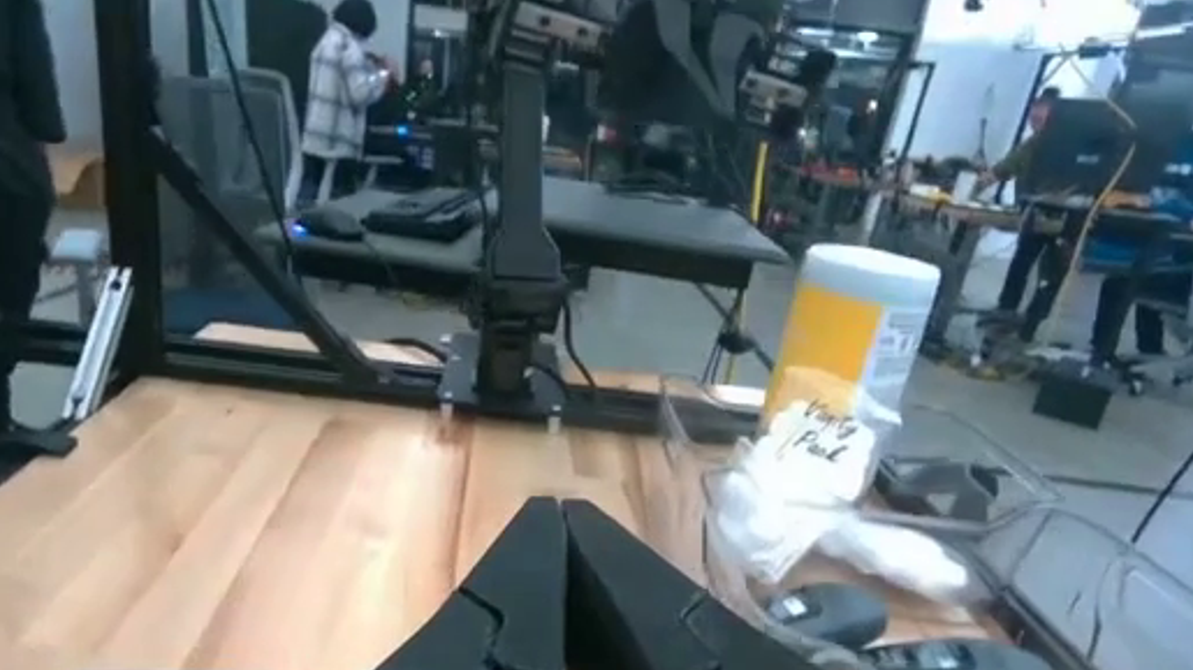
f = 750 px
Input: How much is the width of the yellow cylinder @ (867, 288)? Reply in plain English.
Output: Side to side, the width of the yellow cylinder @ (867, 288) is about 10.6 cm.
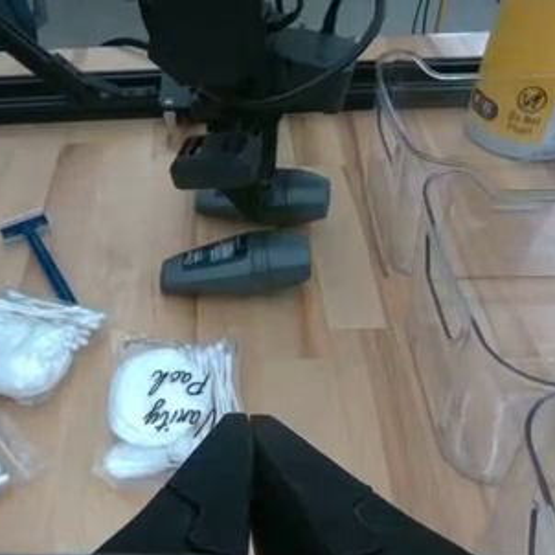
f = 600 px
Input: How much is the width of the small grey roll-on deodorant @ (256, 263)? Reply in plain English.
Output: Side to side, the width of the small grey roll-on deodorant @ (256, 263) is about 4.1 cm.
